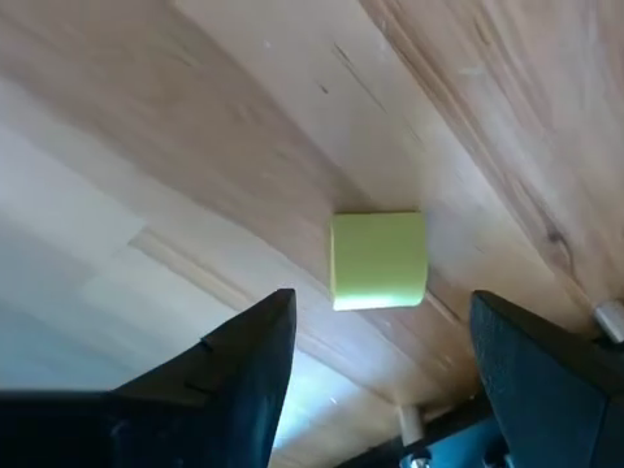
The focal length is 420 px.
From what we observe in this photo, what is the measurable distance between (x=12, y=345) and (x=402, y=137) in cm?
16.4

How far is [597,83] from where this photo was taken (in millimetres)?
113

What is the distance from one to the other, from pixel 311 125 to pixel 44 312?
0.12m

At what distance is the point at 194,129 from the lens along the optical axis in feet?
0.39

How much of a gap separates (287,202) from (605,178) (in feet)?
0.35

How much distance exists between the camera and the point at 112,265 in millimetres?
148

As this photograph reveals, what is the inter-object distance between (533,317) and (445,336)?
95mm

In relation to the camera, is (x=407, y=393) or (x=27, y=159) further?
(x=407, y=393)

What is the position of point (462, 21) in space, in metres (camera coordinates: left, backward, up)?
(-0.038, -0.104, 0.054)

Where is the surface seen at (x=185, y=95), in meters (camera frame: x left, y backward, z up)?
(0.033, -0.115, 0.036)

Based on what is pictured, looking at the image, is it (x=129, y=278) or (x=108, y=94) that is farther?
(x=129, y=278)

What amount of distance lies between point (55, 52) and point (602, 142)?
6.09 inches

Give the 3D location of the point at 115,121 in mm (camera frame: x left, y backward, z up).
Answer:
(53, -119, 30)

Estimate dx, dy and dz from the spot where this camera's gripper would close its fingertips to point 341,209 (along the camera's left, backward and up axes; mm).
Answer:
(11, -29, 28)

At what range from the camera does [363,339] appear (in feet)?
0.57

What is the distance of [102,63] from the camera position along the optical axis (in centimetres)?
10.9

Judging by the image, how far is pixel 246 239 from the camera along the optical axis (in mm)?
143

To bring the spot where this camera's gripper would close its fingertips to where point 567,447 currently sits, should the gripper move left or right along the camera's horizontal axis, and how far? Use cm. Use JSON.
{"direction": "right", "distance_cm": 2.0}

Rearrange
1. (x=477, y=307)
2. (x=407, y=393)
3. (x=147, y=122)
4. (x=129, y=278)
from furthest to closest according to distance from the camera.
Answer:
(x=407, y=393)
(x=129, y=278)
(x=147, y=122)
(x=477, y=307)

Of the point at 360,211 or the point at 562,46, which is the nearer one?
the point at 562,46

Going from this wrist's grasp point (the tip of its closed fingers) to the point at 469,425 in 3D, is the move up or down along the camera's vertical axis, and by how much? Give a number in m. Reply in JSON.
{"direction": "down", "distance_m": 0.065}

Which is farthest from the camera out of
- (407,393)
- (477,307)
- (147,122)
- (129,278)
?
(407,393)

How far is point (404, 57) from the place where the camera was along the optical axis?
0.357ft

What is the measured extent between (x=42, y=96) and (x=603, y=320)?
0.21 m

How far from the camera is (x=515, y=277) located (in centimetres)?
15.7

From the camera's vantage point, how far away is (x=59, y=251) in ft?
0.47

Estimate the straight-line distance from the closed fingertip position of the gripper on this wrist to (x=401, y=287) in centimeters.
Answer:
2.7
